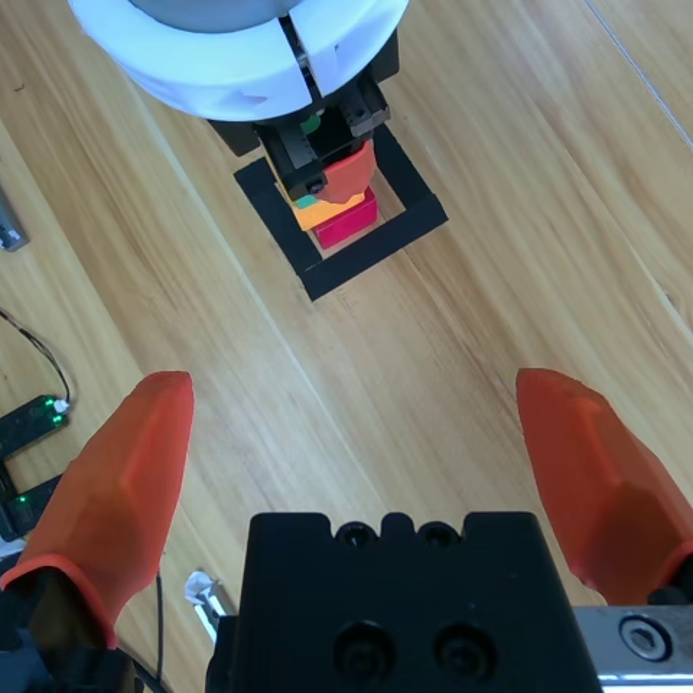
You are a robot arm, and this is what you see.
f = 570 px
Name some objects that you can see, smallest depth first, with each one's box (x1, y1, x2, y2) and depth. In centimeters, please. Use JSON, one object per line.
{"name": "orange block", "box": [292, 192, 365, 231], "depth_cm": 31.5}
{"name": "red block", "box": [313, 188, 378, 250], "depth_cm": 34.4}
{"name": "black square frame", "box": [235, 126, 448, 302], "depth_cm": 36.4}

